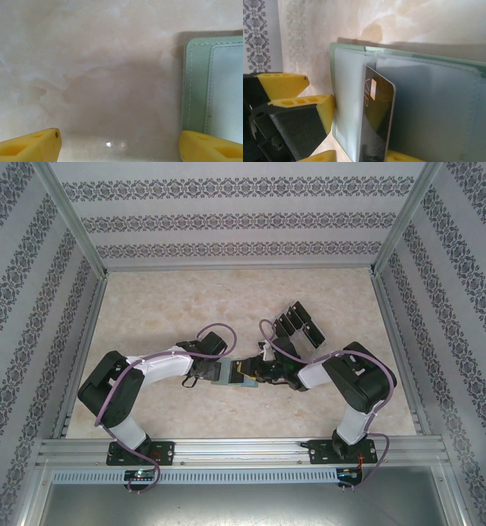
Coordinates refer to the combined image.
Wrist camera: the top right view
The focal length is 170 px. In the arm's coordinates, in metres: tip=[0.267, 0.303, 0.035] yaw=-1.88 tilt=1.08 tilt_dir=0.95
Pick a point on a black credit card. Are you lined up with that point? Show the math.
Black credit card: at (377, 119)
Where the gripper would land if it went straight down: (376, 152)
Gap right in the image ≈ -0.001 m
Gap up in the image ≈ 0.021 m
Image right, in the arm's axes = (cos(yaw), sin(yaw)) = (cos(-1.88), sin(-1.88)) = (-0.304, -0.953)
Image up, in the arm's axes = (-sin(yaw), cos(yaw)) = (0.953, -0.304)
Move = gap right · image right + gap up · image up = -0.001 · (-0.304, -0.953) + 0.021 · (0.953, -0.304) = (0.020, -0.005) m
New position = tip + move = (0.267, 0.303) + (0.020, -0.005) = (0.287, 0.298) m
Distance to move = √(0.020² + (-0.005)²) = 0.021 m
Lined up (within 0.02 m)? 0.021 ≥ 0.02, so no
